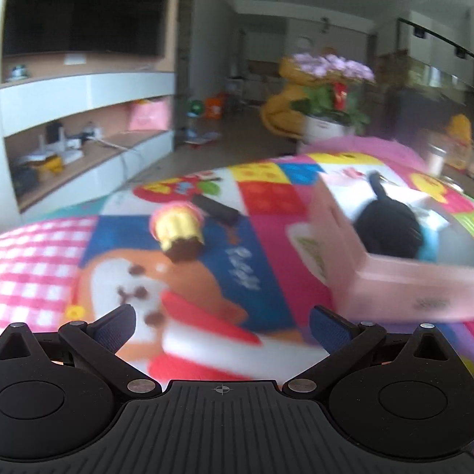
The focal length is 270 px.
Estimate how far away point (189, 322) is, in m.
0.212
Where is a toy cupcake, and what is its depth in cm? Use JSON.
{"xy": [177, 224], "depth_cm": 25.9}
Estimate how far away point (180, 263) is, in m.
0.273
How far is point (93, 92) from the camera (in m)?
1.189
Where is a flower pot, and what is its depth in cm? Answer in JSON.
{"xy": [318, 129], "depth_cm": 111.4}
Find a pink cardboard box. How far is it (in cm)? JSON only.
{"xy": [377, 288], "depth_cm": 19.2}
